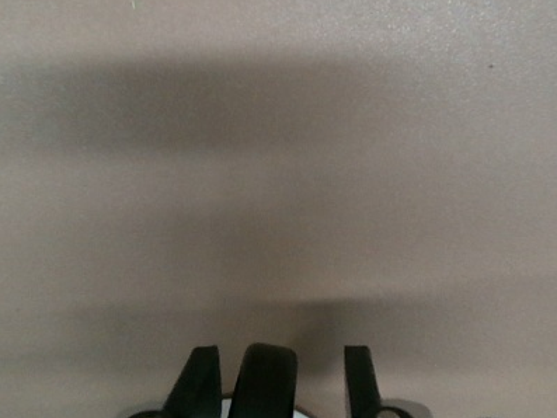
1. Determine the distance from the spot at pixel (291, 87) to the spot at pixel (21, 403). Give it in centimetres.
approximately 15.2 centimetres
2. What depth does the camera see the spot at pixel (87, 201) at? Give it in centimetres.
approximately 18.7 centimetres
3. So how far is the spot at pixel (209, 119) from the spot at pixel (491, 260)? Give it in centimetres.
approximately 10.4 centimetres
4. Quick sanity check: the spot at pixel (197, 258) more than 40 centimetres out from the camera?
nope
